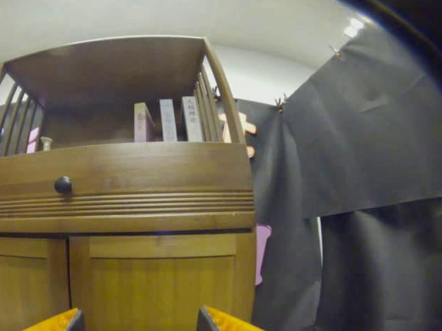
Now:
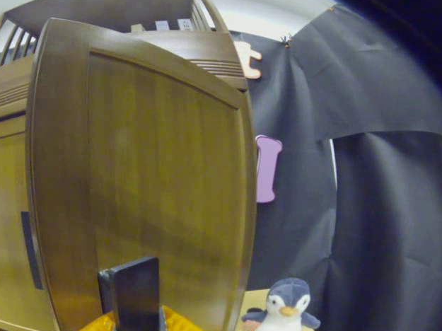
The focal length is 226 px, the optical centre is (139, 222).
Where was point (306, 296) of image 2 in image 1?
out of view
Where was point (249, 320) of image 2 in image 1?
out of view
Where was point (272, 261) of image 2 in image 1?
out of view
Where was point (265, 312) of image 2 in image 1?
out of view
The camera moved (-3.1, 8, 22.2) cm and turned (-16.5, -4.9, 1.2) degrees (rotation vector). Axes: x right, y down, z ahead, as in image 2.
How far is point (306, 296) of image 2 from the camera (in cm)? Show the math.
Match in image 1: out of view, so can't triangulate
Depth by eye ≈ 33.3 cm
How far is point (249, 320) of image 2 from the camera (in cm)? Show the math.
Match in image 1: out of view, so can't triangulate
Depth by eye ≈ 43.8 cm
